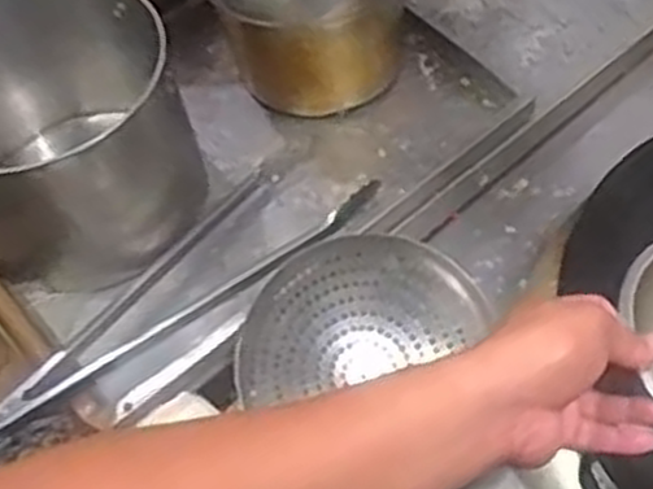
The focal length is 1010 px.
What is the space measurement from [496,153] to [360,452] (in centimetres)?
61.9

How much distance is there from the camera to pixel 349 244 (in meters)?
0.970

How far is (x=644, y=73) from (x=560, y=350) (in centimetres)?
72.8

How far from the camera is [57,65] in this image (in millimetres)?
1083

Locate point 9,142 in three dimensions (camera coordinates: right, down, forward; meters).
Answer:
(-0.326, -0.112, 1.136)

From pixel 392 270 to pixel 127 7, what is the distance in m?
0.363

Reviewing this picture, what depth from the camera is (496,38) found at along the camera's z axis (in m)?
1.185

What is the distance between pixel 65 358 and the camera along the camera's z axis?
937mm

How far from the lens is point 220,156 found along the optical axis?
1.089 m

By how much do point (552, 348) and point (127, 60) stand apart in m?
0.668

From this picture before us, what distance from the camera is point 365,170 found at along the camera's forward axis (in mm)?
1066

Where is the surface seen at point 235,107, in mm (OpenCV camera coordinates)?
(-95, -150, 1116)

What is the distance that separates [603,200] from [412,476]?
16.82 inches

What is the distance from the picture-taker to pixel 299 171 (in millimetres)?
1079

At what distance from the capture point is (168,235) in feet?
3.315

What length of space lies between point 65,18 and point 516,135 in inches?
18.62

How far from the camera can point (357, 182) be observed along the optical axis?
106.0 cm

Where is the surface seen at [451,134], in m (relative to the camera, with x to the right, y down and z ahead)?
(0.129, -0.114, 1.041)
